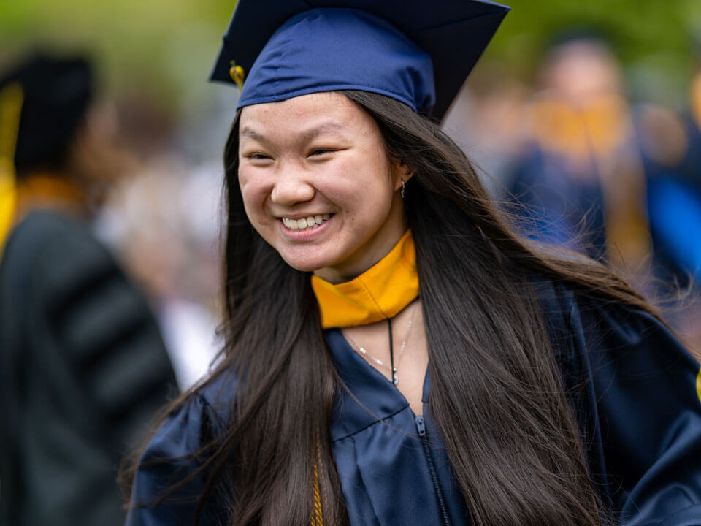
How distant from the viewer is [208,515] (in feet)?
14.0

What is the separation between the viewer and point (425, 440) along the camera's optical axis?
386 centimetres

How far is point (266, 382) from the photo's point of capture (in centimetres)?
412

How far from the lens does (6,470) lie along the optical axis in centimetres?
667

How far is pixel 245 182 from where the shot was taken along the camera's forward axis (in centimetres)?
380

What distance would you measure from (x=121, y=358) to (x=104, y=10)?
125 ft

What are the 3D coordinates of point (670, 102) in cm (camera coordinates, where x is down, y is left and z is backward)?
(-189, -378, -2126)

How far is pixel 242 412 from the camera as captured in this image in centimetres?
411

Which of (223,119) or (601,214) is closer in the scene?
(601,214)

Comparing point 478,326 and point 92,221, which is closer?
point 478,326

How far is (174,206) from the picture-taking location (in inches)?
739

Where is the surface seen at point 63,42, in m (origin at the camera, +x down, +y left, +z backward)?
(-1.18, 1.53, -9.69)

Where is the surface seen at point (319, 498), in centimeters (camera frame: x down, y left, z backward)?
(51, 7, -388)

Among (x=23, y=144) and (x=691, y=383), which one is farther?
(x=23, y=144)

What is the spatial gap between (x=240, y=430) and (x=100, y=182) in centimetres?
363

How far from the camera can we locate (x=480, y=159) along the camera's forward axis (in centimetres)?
1625

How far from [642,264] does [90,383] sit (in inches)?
93.3

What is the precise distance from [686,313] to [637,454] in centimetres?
161

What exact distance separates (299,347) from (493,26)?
0.86 metres

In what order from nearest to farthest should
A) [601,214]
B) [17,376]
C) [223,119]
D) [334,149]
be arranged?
[334,149] → [17,376] → [601,214] → [223,119]

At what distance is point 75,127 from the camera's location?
728 cm

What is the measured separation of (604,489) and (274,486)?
0.74 meters

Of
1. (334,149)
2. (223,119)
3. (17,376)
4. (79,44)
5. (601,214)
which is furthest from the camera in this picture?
(223,119)
